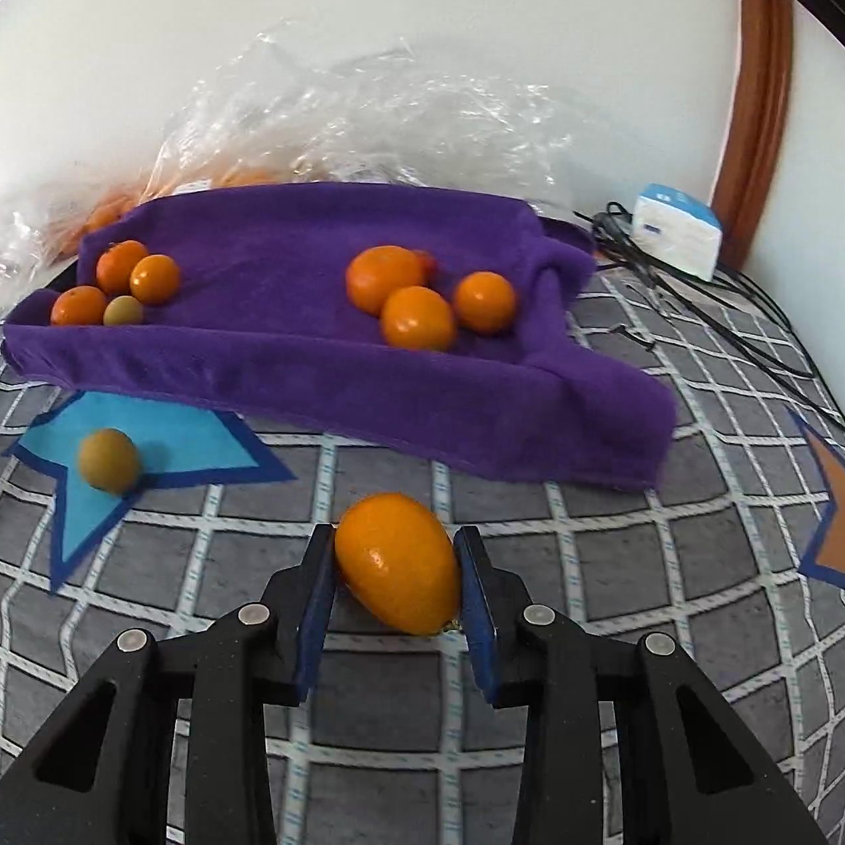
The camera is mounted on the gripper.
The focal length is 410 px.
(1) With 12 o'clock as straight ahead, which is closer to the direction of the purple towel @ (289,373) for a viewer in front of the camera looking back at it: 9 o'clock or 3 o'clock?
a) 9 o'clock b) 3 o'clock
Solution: b)
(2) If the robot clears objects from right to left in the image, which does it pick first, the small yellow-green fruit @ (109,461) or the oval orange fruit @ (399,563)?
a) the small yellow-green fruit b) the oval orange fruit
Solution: b)
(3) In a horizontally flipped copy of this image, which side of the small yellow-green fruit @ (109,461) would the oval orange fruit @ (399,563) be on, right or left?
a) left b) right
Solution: a)
